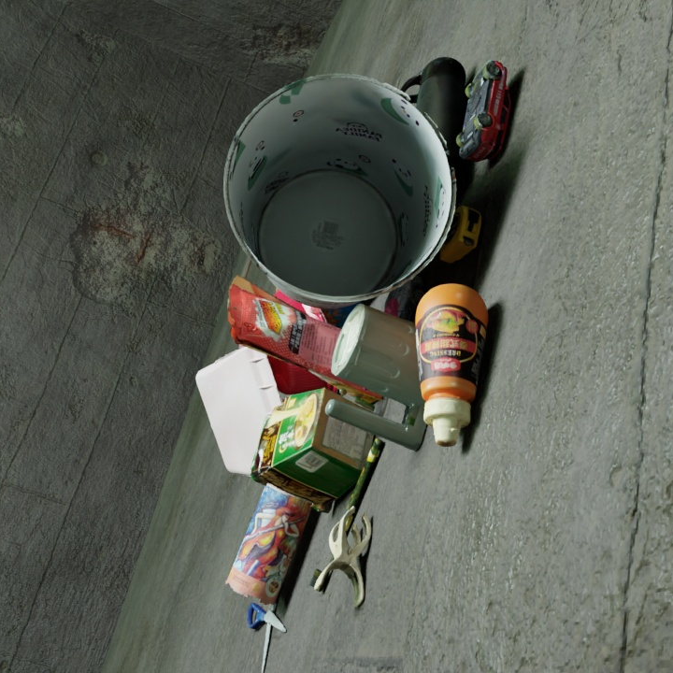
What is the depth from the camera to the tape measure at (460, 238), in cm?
91.1
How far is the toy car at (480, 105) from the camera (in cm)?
96.0
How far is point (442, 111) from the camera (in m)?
1.056
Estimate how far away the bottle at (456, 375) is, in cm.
77.6
